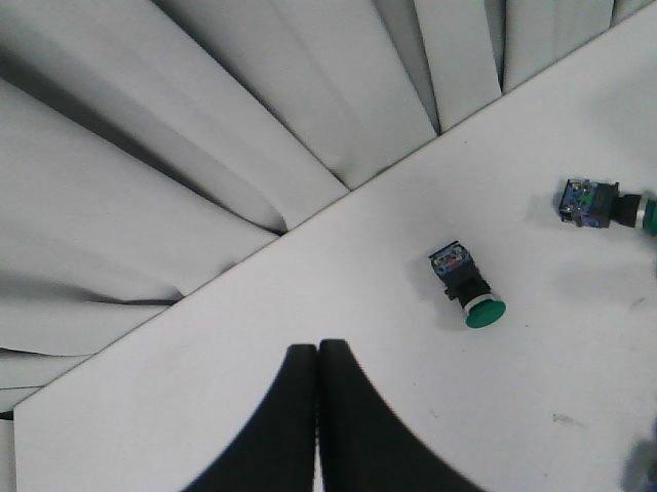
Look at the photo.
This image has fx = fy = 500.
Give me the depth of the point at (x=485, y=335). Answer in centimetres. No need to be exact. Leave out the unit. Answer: 47
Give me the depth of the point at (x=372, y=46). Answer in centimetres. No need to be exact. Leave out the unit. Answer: 39
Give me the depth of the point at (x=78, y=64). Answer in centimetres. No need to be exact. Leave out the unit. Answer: 30
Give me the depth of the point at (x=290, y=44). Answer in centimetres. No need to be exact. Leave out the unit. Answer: 35
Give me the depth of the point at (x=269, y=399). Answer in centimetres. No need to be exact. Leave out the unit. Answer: 8
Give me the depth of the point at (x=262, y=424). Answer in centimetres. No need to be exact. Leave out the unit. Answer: 7
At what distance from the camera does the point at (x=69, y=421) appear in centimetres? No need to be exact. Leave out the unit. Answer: 64
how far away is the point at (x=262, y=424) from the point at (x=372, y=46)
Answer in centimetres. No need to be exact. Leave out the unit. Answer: 36
